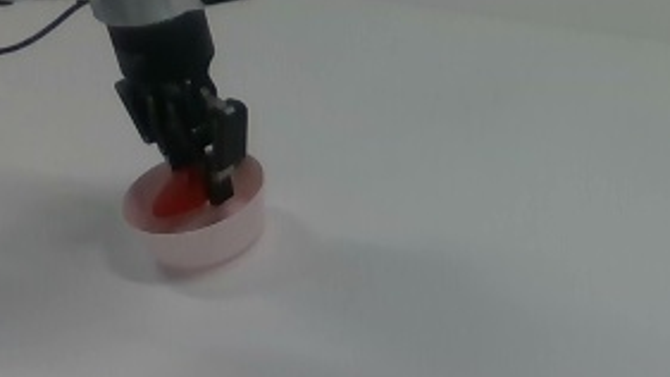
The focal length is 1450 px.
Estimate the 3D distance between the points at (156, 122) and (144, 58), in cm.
8.6
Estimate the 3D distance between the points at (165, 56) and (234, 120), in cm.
7.4
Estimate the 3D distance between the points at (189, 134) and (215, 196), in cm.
6.5
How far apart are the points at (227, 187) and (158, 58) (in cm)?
13.7
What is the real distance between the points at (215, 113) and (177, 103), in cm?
4.0
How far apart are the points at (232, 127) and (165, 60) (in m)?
0.075
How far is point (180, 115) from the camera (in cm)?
116.2
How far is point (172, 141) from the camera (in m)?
1.220
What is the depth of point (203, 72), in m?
1.151
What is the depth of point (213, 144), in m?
1.159
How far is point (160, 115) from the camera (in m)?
1.188
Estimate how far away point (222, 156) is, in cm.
116.2
